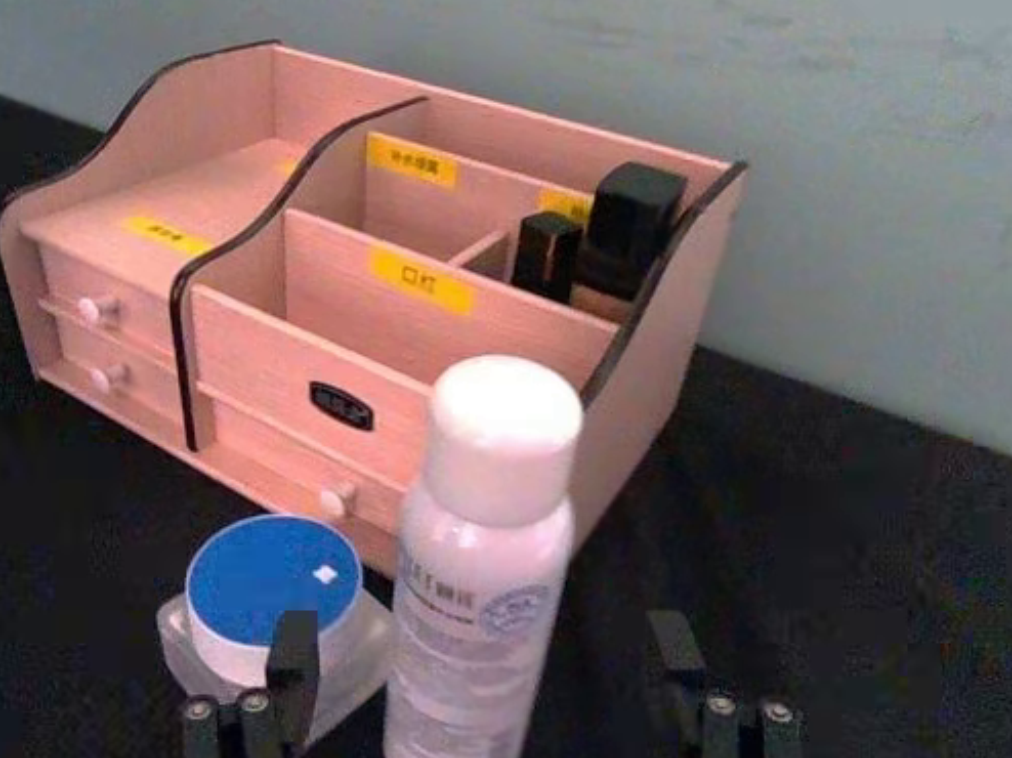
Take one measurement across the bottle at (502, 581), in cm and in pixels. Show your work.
Physical size: about 4.2 cm
Opposite edges: (396, 573), (562, 586)
Apparent size = sqrt((562 - 396)^2 + (586 - 573)^2) = 167 px
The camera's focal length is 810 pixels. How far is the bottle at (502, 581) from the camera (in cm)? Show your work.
Distance from the camera = focal length * physical size / apparent size = 810 * 4.2 / 167 = 20.4 cm
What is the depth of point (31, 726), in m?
0.262
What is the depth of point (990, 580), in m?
0.344
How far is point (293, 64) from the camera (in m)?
0.455
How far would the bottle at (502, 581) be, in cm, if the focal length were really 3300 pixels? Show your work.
Distance from the camera = focal length * physical size / apparent size = 3300 * 4.2 / 167 = 83.0 cm
